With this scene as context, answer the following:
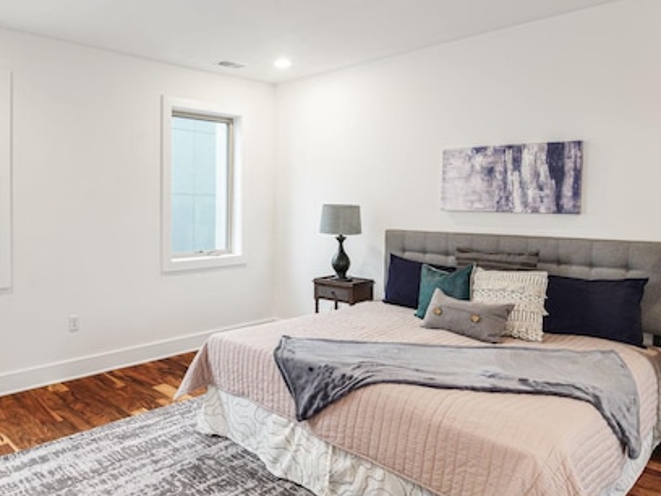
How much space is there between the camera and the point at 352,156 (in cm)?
479

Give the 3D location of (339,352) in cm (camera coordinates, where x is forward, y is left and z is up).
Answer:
(274, -3, -54)

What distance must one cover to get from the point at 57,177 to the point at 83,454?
2047mm

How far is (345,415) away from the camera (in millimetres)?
2347

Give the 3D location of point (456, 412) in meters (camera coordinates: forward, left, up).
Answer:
(2.11, -0.47, -0.63)

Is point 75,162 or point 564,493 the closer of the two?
point 564,493

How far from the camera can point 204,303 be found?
485cm

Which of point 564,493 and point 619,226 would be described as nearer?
point 564,493

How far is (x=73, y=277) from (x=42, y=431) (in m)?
1.27

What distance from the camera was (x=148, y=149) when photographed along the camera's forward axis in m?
4.28

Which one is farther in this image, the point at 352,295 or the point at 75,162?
the point at 352,295

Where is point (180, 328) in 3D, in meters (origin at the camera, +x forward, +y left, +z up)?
(4.66, 1.38, -0.73)

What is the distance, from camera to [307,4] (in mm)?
3217

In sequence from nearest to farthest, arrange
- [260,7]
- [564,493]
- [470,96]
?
[564,493]
[260,7]
[470,96]

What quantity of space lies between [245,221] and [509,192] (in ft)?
8.06

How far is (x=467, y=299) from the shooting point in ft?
11.7

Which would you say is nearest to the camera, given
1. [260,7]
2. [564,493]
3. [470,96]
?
[564,493]

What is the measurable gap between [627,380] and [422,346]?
926 mm

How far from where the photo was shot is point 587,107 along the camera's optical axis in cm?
359

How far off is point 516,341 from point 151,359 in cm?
290

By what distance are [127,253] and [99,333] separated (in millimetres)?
681

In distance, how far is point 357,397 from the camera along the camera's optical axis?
7.66ft

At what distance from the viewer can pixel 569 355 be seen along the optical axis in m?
2.88
